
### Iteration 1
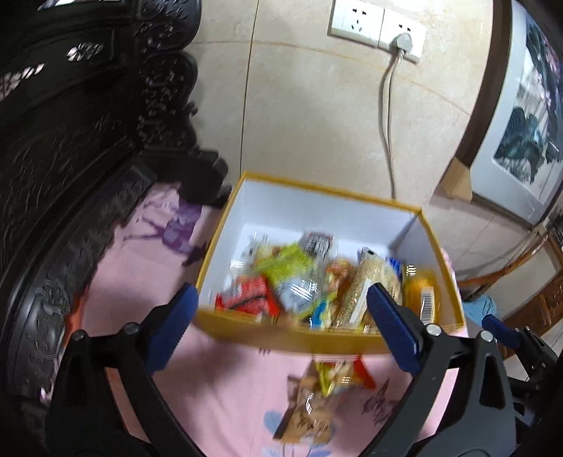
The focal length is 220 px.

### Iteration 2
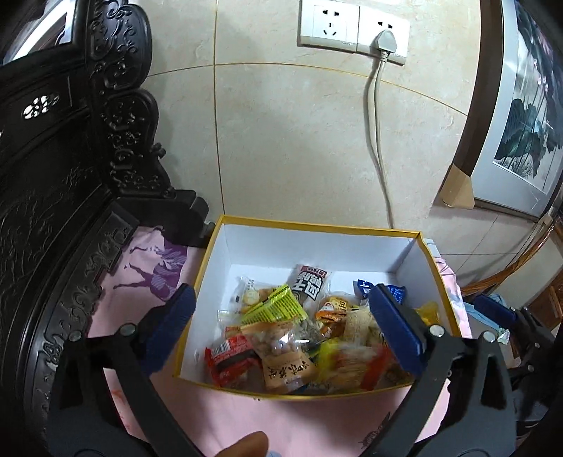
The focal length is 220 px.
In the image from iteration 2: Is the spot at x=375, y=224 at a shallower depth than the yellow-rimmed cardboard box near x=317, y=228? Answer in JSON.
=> {"value": false}
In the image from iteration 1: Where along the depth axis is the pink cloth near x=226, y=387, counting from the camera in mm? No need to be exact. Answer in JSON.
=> {"value_mm": 207}
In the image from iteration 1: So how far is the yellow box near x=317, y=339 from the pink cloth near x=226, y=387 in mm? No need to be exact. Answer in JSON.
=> {"value_mm": 141}
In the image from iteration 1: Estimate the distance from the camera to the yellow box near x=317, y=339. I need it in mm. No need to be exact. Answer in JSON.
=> {"value_mm": 187}
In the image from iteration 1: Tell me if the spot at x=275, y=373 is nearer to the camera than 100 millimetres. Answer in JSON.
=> {"value": false}
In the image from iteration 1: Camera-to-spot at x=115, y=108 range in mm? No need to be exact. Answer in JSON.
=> {"value_mm": 248}
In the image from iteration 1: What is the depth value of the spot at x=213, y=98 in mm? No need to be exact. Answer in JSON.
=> {"value_mm": 354}
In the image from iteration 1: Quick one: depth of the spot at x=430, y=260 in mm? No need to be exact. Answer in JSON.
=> {"value_mm": 281}
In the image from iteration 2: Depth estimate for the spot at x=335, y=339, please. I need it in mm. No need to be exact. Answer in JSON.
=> {"value_mm": 219}
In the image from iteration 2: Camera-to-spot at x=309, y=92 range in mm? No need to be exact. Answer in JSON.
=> {"value_mm": 288}
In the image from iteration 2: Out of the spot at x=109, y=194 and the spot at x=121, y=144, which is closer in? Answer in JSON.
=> {"value": "spot at x=121, y=144"}
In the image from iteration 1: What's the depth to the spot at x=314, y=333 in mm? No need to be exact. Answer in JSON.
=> {"value_mm": 174}
